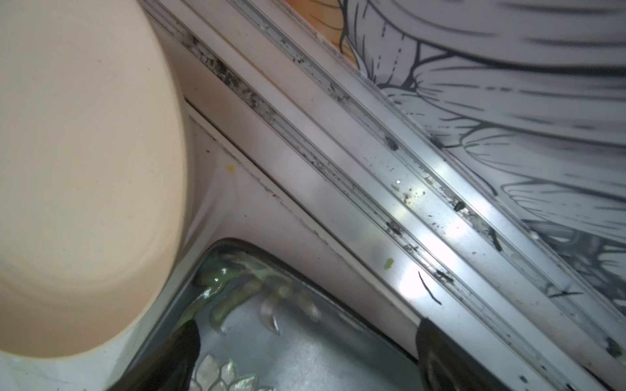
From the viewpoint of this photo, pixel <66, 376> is 154 millimeters away.
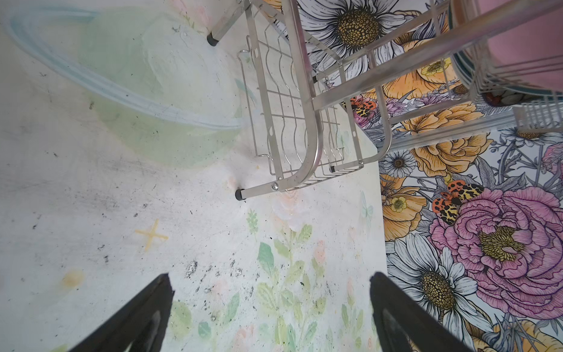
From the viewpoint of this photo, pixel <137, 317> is 68 millimeters away.
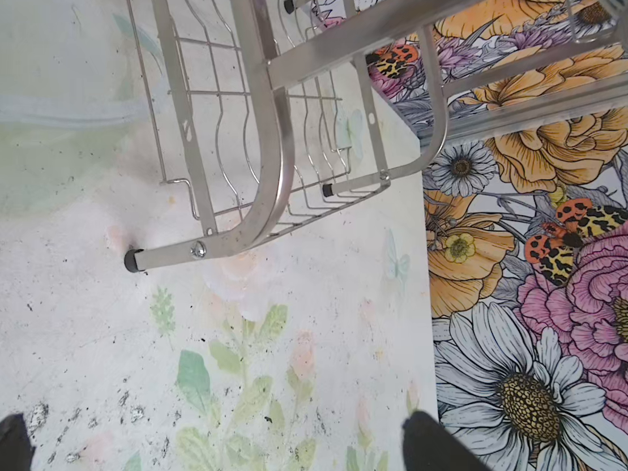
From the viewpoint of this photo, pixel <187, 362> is 292 millimeters away.
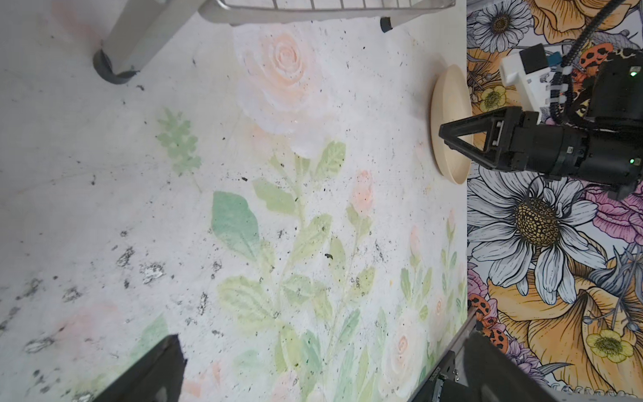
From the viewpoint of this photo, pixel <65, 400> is 133 millimeters away.
